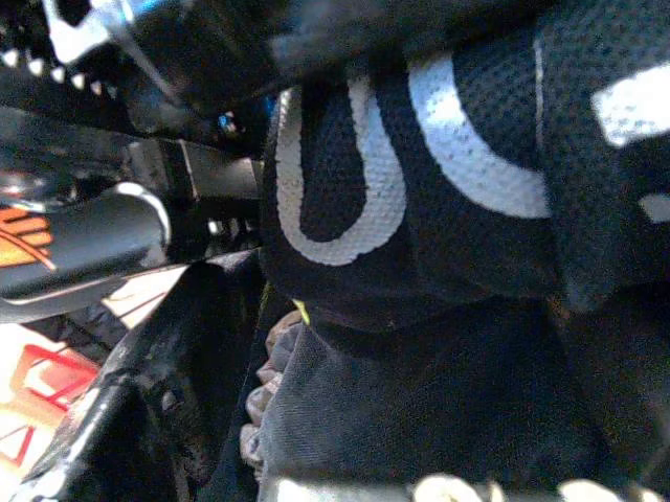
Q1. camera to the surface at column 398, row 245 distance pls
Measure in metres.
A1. 0.062 metres.

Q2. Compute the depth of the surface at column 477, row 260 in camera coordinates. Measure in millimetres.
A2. It's about 58 millimetres away.

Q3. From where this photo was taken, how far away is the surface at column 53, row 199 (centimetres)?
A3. Approximately 5.6 centimetres.

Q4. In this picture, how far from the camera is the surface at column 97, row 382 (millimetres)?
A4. It's about 57 millimetres away.

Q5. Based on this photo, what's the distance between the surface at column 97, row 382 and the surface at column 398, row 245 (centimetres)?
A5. They're about 4.5 centimetres apart.

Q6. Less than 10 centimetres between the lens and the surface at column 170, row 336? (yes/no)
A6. Yes.

